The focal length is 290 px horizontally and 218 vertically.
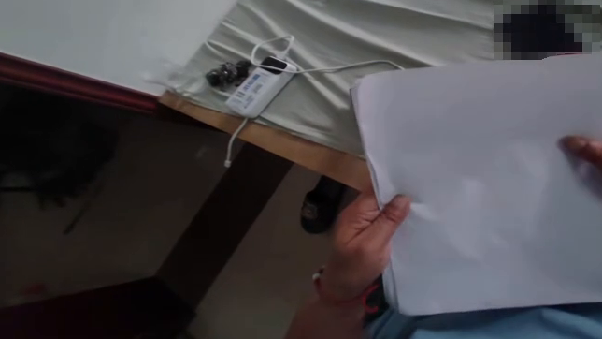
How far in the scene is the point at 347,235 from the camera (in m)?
0.262

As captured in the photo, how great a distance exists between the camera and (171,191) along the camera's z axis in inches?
68.63

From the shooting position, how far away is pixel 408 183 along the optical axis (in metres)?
0.254

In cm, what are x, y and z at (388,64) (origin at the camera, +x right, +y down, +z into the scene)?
(12.7, -21.8, 43.4)

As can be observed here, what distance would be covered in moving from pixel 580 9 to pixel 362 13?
356 mm

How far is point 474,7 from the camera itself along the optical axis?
0.348 meters

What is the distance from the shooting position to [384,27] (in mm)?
446

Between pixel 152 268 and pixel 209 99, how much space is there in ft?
4.433

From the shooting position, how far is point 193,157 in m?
1.669

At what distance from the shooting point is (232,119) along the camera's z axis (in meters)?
0.646

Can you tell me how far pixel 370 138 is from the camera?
0.220 m

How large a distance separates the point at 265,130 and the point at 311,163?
5.59 inches

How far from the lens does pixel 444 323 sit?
31.1cm

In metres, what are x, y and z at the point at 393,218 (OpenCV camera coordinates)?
(0.077, 0.057, 0.257)

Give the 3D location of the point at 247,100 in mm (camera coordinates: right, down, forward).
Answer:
(-92, -162, 583)
